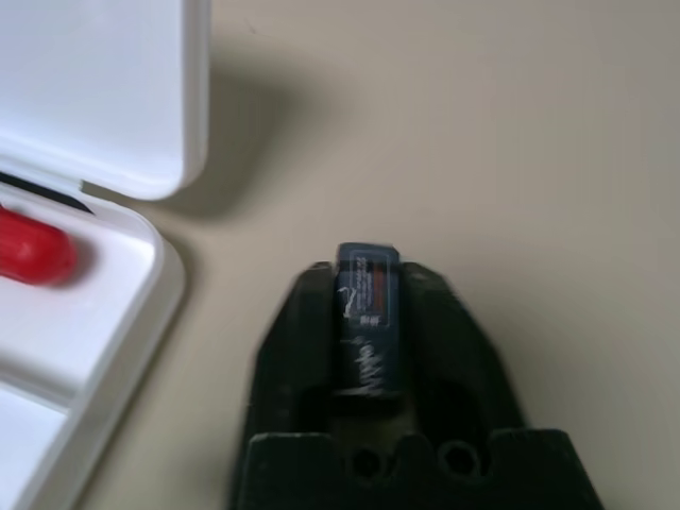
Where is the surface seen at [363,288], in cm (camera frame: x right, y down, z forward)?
(0.7, 0.8, 9.7)

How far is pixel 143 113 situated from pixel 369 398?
89mm

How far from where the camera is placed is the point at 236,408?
0.103m

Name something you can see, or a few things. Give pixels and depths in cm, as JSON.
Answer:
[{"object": "small black-grey block", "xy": [367, 319], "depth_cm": 9.4}]

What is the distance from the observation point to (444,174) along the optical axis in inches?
5.23

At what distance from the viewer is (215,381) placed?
0.345 ft

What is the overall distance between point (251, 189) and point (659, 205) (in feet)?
0.428

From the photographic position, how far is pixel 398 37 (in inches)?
6.26

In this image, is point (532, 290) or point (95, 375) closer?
point (95, 375)

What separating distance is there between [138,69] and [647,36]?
19.5 centimetres

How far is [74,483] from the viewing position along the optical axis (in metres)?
0.093

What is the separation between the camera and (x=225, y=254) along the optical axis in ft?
0.389

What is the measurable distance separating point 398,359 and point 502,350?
0.117 feet

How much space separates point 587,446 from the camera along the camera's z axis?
101mm

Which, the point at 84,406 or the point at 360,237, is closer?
the point at 84,406

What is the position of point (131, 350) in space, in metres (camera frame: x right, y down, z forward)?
(-0.051, 0.024, 0.104)

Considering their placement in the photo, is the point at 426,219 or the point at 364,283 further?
the point at 426,219

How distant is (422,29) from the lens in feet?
0.532
